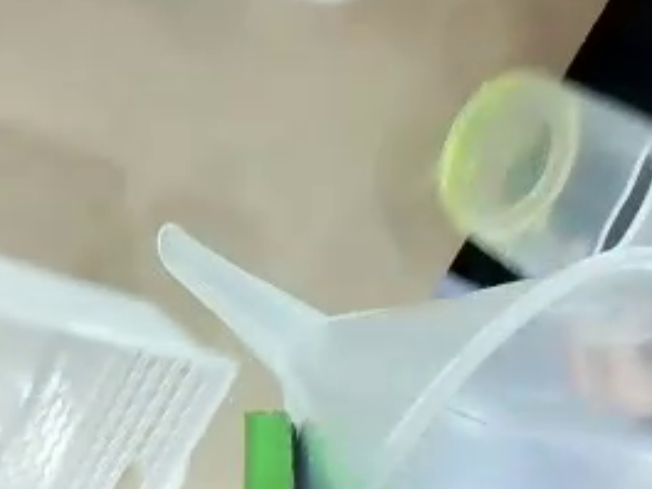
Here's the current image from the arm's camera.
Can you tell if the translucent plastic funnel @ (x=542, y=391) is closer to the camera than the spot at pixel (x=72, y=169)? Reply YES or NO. YES
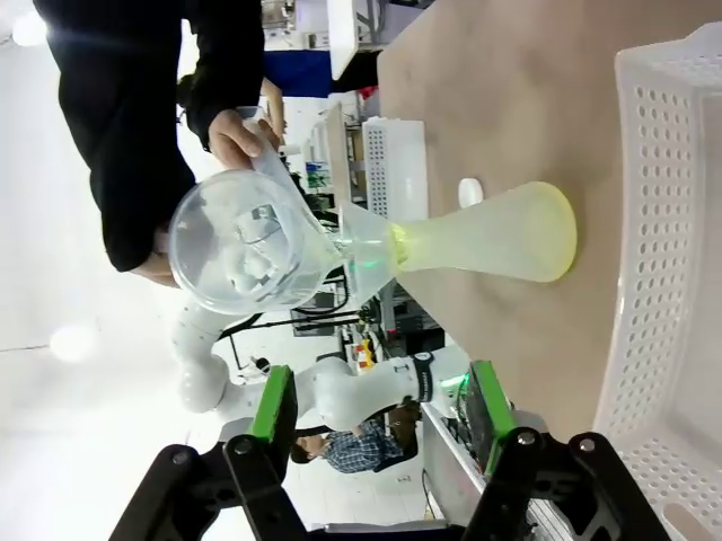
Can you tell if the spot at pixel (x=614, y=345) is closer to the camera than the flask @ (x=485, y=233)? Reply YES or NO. YES
